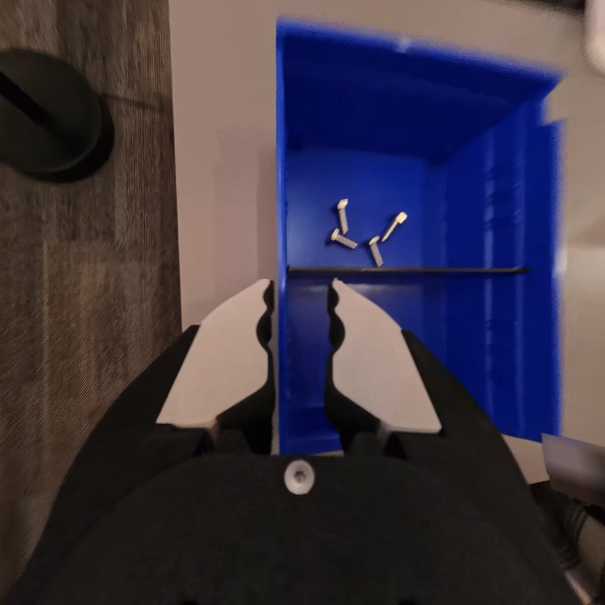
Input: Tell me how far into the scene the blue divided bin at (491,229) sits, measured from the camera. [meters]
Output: It's about 0.236 meters away.
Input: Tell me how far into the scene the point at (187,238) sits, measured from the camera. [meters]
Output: It's about 0.237 meters away.
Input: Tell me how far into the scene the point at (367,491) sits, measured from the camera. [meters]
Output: It's about 0.048 meters away.
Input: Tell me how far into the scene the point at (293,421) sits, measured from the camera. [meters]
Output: It's about 0.240 meters away.
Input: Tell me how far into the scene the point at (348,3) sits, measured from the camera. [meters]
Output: It's about 0.263 meters away.
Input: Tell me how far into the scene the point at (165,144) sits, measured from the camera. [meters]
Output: It's about 0.928 meters away.
